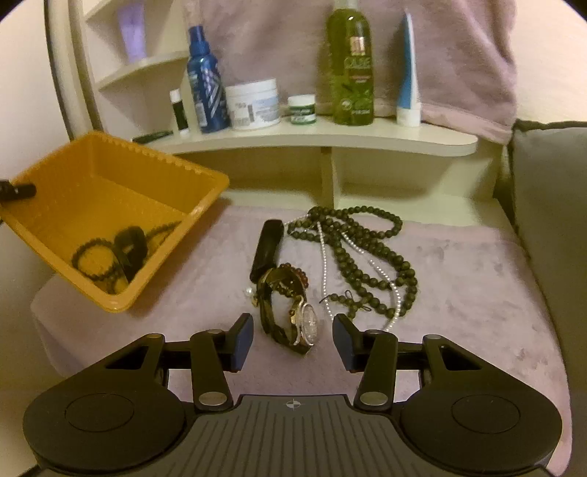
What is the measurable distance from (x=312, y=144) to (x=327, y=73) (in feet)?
0.355

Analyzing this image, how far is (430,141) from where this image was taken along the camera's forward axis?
227 millimetres

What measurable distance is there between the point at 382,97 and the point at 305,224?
183 millimetres

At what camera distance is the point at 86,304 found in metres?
0.241

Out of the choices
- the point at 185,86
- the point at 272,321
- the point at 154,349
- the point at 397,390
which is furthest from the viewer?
the point at 185,86

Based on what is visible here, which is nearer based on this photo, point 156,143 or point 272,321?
point 272,321

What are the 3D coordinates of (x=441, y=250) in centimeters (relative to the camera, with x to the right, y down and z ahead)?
(14.9, -0.3, 24.6)

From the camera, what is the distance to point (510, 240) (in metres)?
0.239

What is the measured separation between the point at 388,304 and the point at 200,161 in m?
0.366

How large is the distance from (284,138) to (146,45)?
0.306 meters

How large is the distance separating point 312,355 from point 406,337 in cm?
7.0

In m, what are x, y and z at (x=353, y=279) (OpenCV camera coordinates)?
(0.053, 0.022, 0.229)

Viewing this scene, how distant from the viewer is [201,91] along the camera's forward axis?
29.0 centimetres

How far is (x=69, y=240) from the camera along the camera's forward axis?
26.7 centimetres

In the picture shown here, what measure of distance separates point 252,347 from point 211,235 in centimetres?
16.3

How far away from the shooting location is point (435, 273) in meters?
0.224

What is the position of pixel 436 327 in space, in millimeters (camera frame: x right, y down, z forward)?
(111, 57, 183)

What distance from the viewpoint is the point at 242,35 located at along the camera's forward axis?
26.6 centimetres

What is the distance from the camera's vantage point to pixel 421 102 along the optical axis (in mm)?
262

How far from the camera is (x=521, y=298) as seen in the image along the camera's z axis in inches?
7.22

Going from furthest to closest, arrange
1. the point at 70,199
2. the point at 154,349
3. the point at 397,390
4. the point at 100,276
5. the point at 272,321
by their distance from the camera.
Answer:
the point at 70,199 → the point at 100,276 → the point at 272,321 → the point at 397,390 → the point at 154,349

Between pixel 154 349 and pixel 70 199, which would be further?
pixel 70 199
